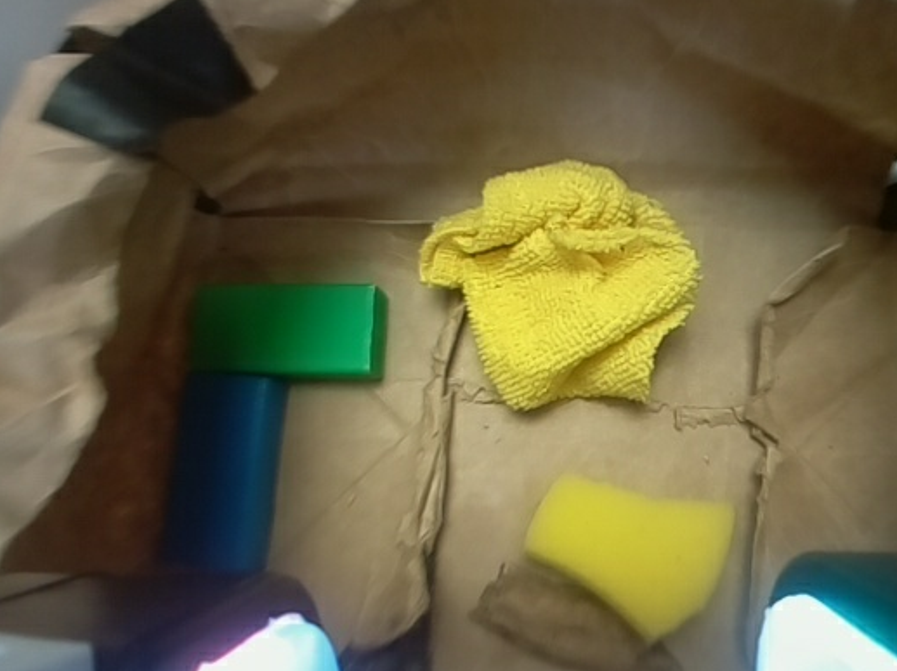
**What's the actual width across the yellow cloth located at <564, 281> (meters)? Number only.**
0.070

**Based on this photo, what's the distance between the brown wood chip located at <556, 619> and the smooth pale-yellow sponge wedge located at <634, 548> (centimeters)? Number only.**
3.3

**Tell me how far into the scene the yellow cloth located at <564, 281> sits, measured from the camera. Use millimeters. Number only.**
164

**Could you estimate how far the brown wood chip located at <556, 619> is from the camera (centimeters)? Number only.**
17.0

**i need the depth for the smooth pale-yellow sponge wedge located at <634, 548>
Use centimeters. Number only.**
15.9

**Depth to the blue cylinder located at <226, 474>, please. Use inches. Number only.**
7.0

